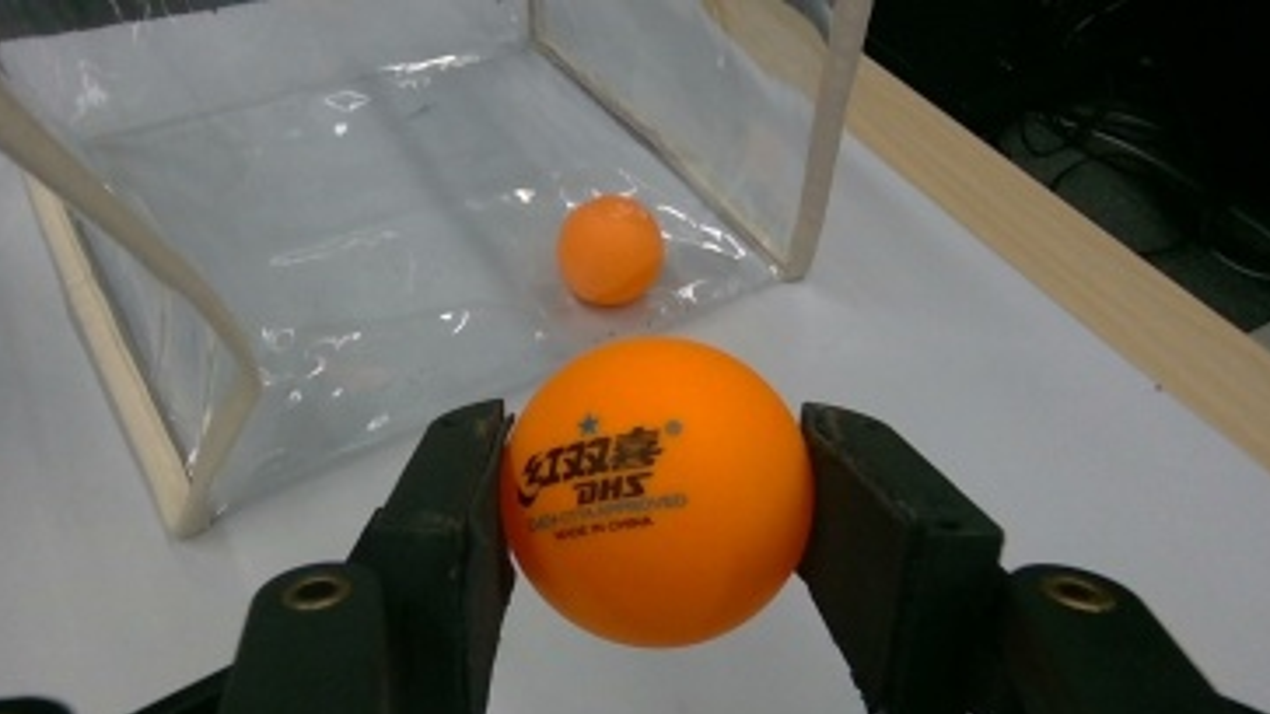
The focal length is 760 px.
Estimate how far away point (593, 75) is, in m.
0.382
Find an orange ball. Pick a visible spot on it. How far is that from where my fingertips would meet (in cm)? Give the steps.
Where the fingertips would meet: pixel (650, 463), depth ≈ 11.2 cm
Orange ball: pixel (655, 481), depth ≈ 6.9 cm
Ahead = object depth - fingertip depth = 6.9 - 11.2 = -4.3 cm
Right of the fingertips ≈ -0.3 cm
Down from the fingertips ≈ -0.1 cm
Total distance = √(ahead² + right² + down²) = √((-4.3)² + (-0.3)² + (-0.1)²) = 4.3 cm
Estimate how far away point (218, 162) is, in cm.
32.0
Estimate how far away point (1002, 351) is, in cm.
29.9
